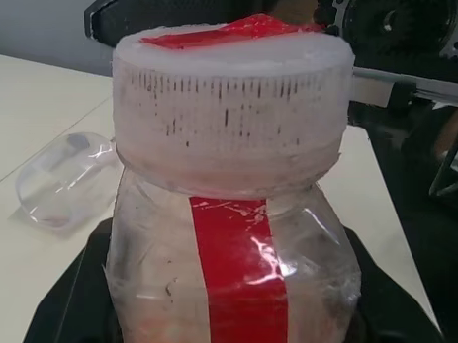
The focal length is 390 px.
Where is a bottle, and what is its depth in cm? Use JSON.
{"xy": [232, 270], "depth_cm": 5.8}
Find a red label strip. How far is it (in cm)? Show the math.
Pixel: (245, 289)
Opposite edges: (209, 313), (287, 304)
Apparent size = sqrt((287 - 209)**2 + (313 - 304)**2) = 79 px
Physical size ~ 1.1 cm
Distance = focal length * physical size / apparent size = 390 * 1.1 / 79 = 5.4 cm
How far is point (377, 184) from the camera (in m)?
0.439
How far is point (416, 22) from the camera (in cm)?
10.2
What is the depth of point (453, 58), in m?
0.103
